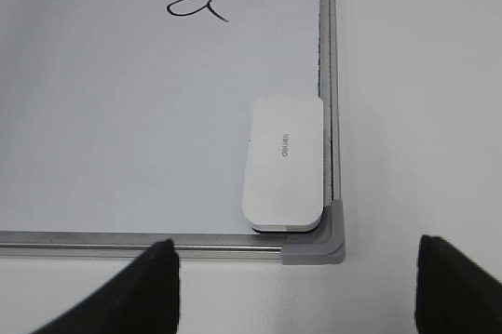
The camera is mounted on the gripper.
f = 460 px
What's the left-right separation from the fingertips to the eraser near column 284, row 163, in m? left 0.005 m
From the fingertips, how far forward (along the gripper axis) is the eraser near column 284, row 163, in m? roughly 0.225 m
